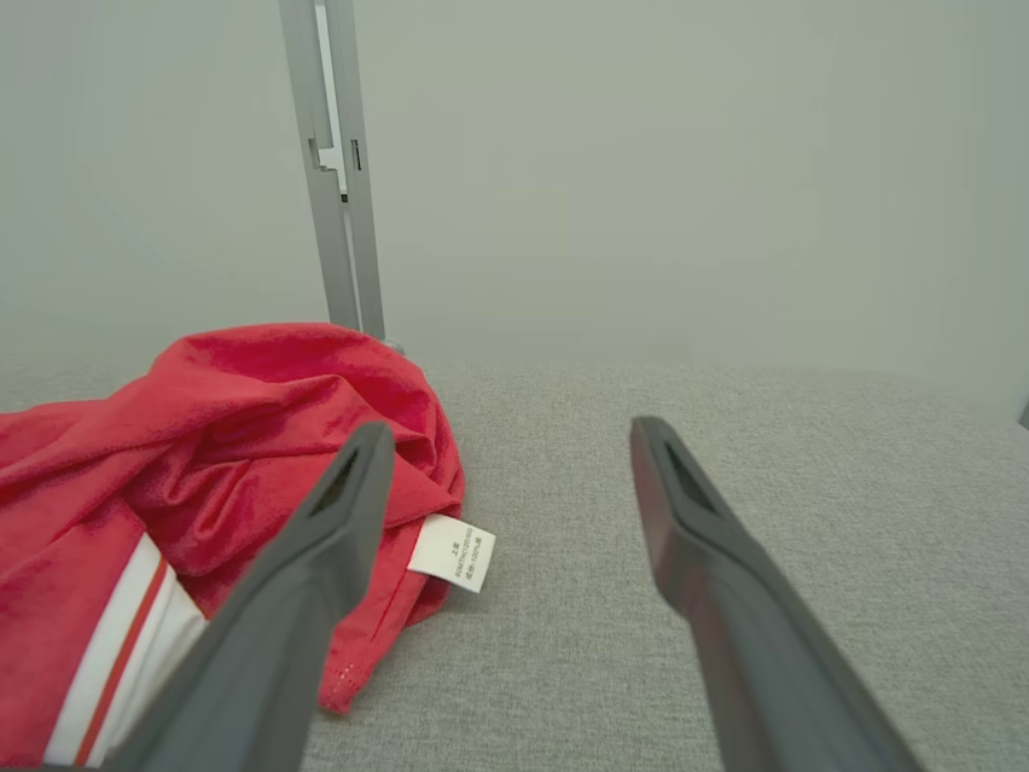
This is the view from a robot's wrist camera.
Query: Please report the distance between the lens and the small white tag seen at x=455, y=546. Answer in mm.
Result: I'd say 245 mm.
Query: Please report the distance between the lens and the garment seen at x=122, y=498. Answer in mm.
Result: I'd say 220 mm.
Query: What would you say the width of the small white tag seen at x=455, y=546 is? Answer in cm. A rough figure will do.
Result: I'd say 3 cm.
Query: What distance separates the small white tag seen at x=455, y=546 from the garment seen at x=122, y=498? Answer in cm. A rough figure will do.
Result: 13 cm
